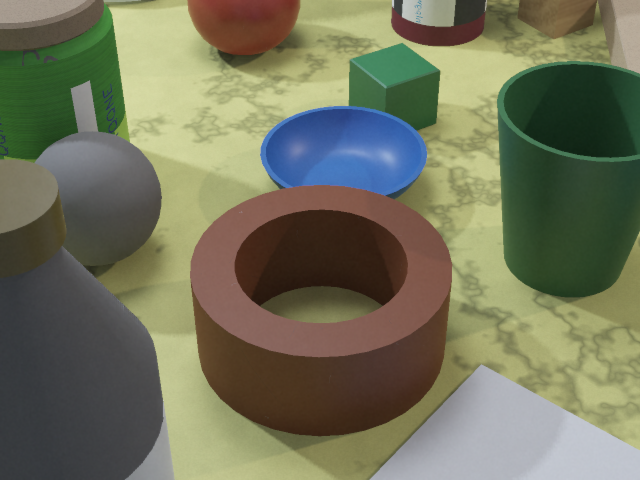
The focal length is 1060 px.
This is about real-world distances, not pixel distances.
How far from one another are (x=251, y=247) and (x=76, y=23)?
0.141 metres

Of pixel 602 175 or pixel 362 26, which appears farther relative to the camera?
pixel 362 26

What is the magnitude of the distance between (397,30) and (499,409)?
1.123 ft

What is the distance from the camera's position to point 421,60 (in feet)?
2.027

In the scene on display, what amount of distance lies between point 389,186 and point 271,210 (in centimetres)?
10.6

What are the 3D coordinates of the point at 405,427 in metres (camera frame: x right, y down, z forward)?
(0.037, 0.080, 0.453)

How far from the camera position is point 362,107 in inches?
23.81

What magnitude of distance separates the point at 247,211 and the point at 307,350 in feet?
0.311

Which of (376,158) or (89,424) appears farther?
(376,158)

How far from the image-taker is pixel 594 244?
48.8 centimetres

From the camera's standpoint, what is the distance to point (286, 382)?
1.414ft

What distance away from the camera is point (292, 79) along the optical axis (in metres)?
0.675

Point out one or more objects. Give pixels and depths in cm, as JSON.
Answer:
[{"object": "bowl", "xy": [344, 150], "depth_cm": 60.4}]

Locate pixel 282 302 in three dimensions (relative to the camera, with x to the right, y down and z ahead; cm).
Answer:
(-1.8, 3.0, 51.4)

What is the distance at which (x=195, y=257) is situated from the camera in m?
0.466

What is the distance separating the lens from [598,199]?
18.34 inches

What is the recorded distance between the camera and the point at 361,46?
70.8 centimetres

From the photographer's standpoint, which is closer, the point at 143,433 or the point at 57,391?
the point at 57,391
